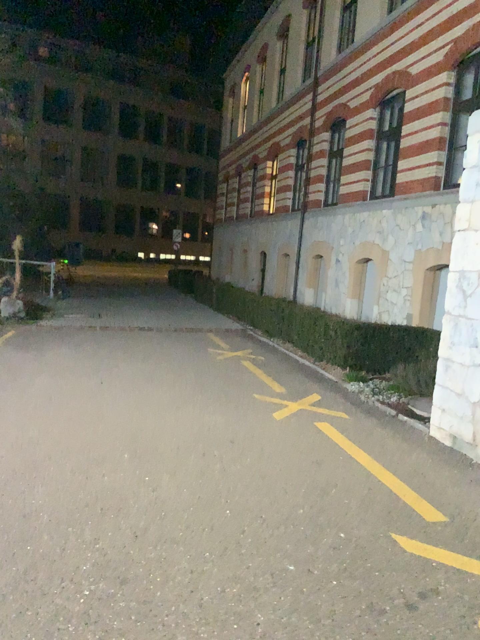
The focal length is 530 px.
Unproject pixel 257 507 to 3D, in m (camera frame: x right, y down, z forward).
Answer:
(0.12, 1.25, 3.41)

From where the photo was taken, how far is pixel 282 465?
418 cm

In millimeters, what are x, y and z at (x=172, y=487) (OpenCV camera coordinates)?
(-456, 1195, 3646)

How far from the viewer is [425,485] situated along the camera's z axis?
3.91 metres

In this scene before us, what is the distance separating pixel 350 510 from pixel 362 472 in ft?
2.31

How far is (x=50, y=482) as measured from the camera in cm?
362

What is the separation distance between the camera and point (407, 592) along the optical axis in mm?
2584

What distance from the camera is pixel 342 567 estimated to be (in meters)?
2.77

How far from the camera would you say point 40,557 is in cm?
273

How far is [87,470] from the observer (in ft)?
12.6

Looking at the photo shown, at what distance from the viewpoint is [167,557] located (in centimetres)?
280

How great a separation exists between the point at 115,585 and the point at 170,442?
2.01m

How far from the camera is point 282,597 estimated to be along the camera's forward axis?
2523mm

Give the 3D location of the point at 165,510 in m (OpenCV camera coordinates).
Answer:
(-0.46, 1.23, 3.31)
